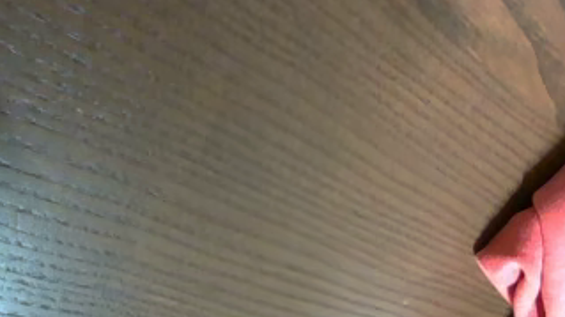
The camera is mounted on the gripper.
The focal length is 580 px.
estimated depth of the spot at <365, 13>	15.3 cm
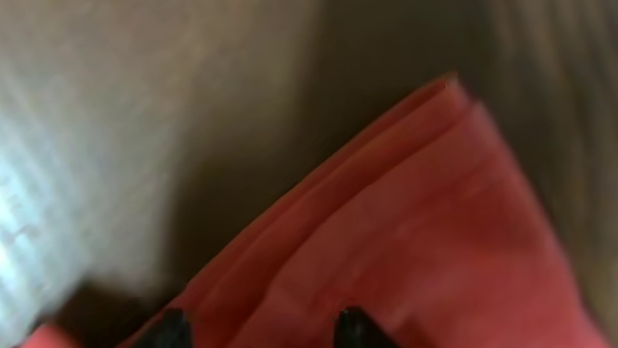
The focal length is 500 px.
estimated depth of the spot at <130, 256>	12.8 cm
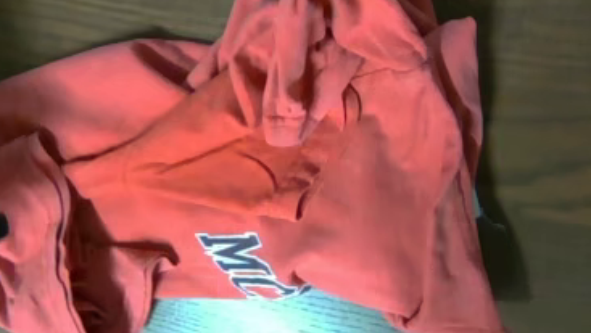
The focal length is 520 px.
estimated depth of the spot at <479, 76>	31.1 cm
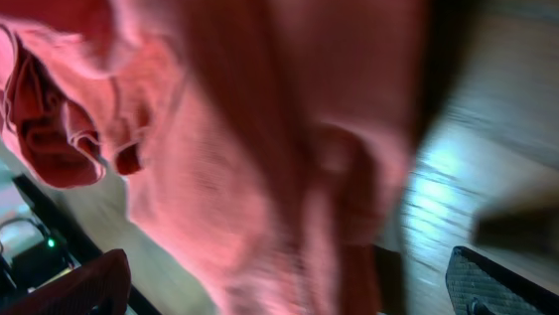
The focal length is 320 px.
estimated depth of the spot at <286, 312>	9.9 cm
